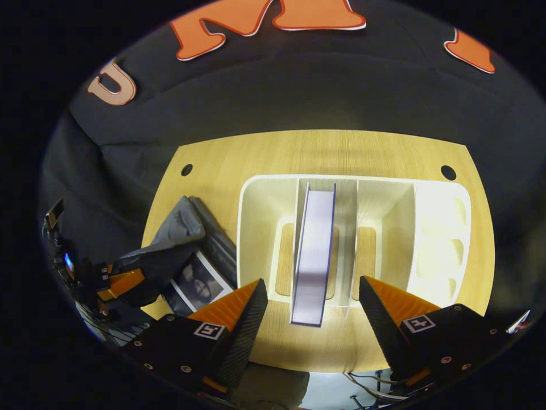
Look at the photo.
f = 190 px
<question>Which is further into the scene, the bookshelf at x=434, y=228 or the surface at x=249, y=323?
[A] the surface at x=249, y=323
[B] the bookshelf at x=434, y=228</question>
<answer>B</answer>
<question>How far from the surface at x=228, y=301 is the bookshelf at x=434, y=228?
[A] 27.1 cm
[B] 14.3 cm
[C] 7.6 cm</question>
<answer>A</answer>
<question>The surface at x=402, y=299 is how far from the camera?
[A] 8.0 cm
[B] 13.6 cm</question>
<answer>A</answer>
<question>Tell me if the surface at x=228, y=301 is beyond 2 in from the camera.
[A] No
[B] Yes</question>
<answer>B</answer>
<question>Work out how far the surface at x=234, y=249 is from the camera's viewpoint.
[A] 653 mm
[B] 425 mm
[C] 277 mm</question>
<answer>B</answer>
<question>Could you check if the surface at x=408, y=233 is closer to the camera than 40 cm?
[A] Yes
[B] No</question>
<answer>A</answer>
